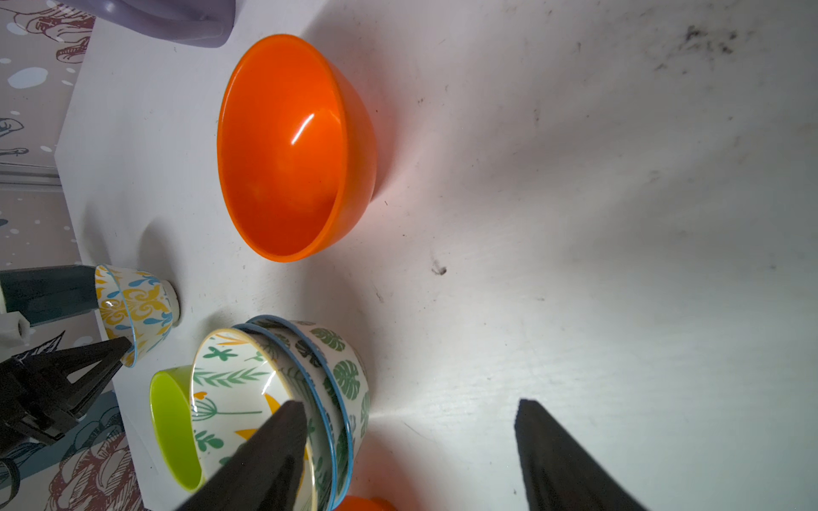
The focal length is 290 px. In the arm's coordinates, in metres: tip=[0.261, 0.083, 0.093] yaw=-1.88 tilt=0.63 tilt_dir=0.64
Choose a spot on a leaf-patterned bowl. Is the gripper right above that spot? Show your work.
Leaf-patterned bowl: pixel (330, 350)
Spot straight below the gripper: (485, 331)
Error right in the image ≈ -0.082 m
Error up in the image ≈ -0.014 m
Image right, in the arm's axes = (cos(yaw), sin(yaw)) = (cos(-1.88), sin(-1.88)) = (-0.304, -0.953)
Image up, in the arm's axes = (-sin(yaw), cos(yaw)) = (0.953, -0.304)
Move = error right · image right + error up · image up = -0.082 · (-0.304, -0.953) + (-0.014) · (0.953, -0.304) = (0.012, 0.082) m
New position = tip + move = (0.261, 0.083) + (0.012, 0.082) = (0.273, 0.165) m
Distance to move = √(0.012² + 0.082²) = 0.083 m
Lined up (within 0.02 m)? 0.083 ≥ 0.02, so no
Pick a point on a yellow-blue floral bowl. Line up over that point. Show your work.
Yellow-blue floral bowl: pixel (137, 300)
Spot straight below the gripper: (485, 331)
Error right in the image ≈ -0.383 m
Error up in the image ≈ -0.028 m, after correcting for the viewing angle (in raw pixels, the point is above the landing spot)
Image right, in the arm's axes = (cos(yaw), sin(yaw)) = (cos(-1.88), sin(-1.88)) = (-0.304, -0.953)
Image up, in the arm's axes = (-sin(yaw), cos(yaw)) = (0.953, -0.304)
Move = error right · image right + error up · image up = -0.383 · (-0.304, -0.953) + (-0.028) · (0.953, -0.304) = (0.090, 0.374) m
New position = tip + move = (0.261, 0.083) + (0.090, 0.374) = (0.351, 0.457) m
Distance to move = √(0.090² + 0.374²) = 0.385 m
Lined up already (within 0.02 m)? 0.385 ≥ 0.02, so no
